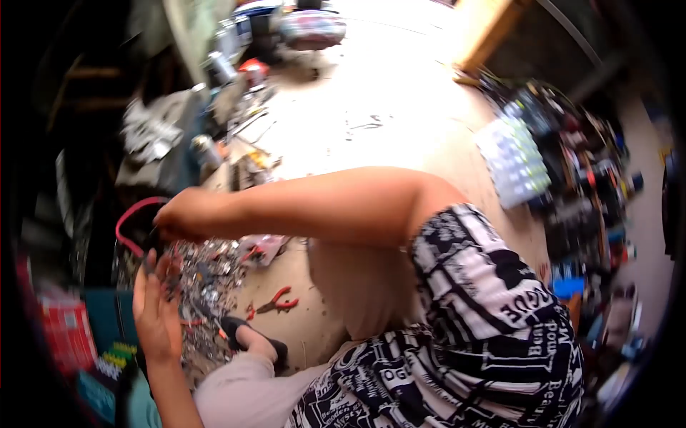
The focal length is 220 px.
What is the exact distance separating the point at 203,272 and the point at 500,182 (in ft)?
4.224

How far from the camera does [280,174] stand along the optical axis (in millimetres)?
745

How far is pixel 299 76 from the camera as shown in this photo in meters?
0.874

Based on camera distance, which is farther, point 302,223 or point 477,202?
point 477,202

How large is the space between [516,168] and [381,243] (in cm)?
90.7

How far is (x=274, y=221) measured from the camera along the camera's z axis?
20.8cm

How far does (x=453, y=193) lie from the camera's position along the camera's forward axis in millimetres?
222

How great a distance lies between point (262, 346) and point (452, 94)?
143.3 centimetres

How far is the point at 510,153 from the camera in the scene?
2.496ft

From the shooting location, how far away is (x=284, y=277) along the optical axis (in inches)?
26.20

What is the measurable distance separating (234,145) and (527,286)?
34.32 inches

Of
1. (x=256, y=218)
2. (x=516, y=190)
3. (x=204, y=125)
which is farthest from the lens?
(x=516, y=190)

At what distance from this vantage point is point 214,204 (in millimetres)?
197

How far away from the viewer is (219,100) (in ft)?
2.124

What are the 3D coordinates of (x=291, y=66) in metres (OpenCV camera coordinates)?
(-0.261, -0.666, 0.880)

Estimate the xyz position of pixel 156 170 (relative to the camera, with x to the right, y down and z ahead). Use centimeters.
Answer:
(-48.1, -8.9, 40.2)

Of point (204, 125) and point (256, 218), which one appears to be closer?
point (256, 218)

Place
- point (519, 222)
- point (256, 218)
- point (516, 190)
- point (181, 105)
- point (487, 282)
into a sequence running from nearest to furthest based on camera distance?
point (487, 282) → point (256, 218) → point (181, 105) → point (516, 190) → point (519, 222)

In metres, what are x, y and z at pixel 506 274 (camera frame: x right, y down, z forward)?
(0.115, 0.049, 0.120)

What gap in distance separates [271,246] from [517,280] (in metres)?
0.557

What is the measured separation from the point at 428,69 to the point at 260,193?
1316 mm

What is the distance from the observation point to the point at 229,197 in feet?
0.664

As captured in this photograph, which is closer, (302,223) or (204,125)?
(302,223)
